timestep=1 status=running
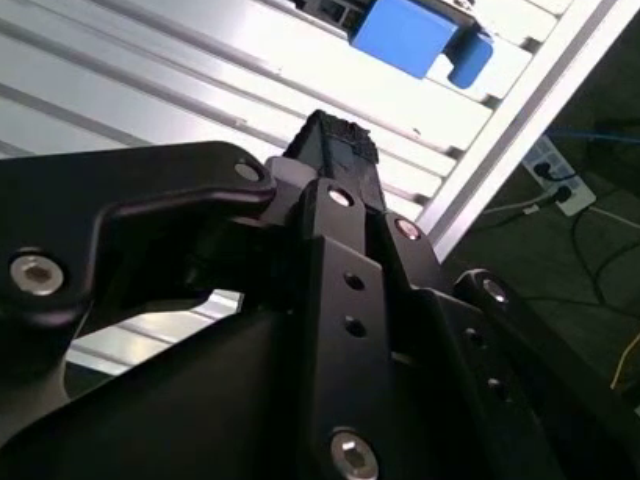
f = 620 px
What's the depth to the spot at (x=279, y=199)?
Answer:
Looking through the camera, the spot at (x=279, y=199) is about 12.3 centimetres away.
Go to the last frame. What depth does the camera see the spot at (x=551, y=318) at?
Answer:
The spot at (x=551, y=318) lies at roughly 162.0 centimetres from the camera.
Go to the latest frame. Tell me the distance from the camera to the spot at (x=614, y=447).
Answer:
The z-distance from the camera to the spot at (x=614, y=447) is 9.9 centimetres.
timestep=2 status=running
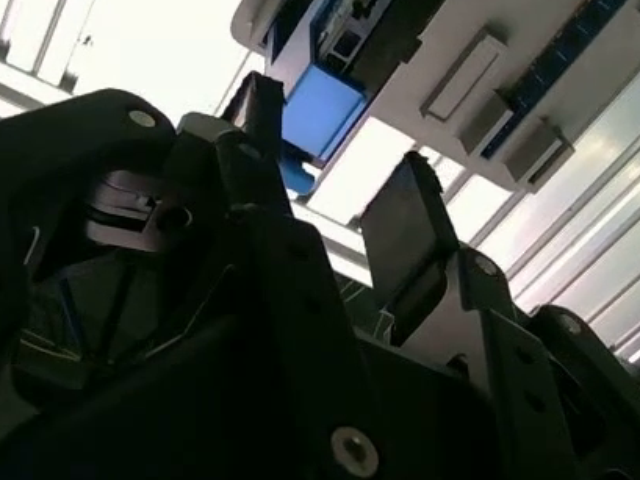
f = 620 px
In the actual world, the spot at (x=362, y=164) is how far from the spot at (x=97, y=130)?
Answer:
The real-world distance between the spot at (x=362, y=164) and the spot at (x=97, y=130) is approximately 29.7 centimetres.
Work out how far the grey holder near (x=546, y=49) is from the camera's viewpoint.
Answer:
The camera is separated from the grey holder near (x=546, y=49) by 33.2 centimetres.
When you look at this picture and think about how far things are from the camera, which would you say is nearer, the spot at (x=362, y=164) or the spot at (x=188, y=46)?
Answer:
Comparing how far the spot at (x=362, y=164) and the spot at (x=188, y=46) are from the camera, the nearer is the spot at (x=188, y=46).
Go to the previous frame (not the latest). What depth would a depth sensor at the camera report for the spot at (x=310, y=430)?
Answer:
The camera depth at the spot at (x=310, y=430) is 6.8 centimetres.
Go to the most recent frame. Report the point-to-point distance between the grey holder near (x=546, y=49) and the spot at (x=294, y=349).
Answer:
The real-world distance between the grey holder near (x=546, y=49) and the spot at (x=294, y=349) is approximately 30.8 centimetres.
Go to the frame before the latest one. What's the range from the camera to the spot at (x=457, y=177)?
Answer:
The camera sees the spot at (x=457, y=177) at a depth of 40.3 centimetres.
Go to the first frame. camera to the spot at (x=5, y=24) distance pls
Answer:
In camera coordinates, the spot at (x=5, y=24) has a depth of 32.9 centimetres.
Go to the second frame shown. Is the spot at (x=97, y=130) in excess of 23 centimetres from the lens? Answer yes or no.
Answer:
No
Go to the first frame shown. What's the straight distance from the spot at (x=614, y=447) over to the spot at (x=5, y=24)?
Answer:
The spot at (x=614, y=447) and the spot at (x=5, y=24) are 35.3 centimetres apart.
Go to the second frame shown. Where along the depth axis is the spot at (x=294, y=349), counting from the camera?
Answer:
Measured from the camera, the spot at (x=294, y=349) is 7.7 centimetres away.
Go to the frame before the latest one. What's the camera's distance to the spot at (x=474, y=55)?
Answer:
The camera depth at the spot at (x=474, y=55) is 18.3 centimetres.
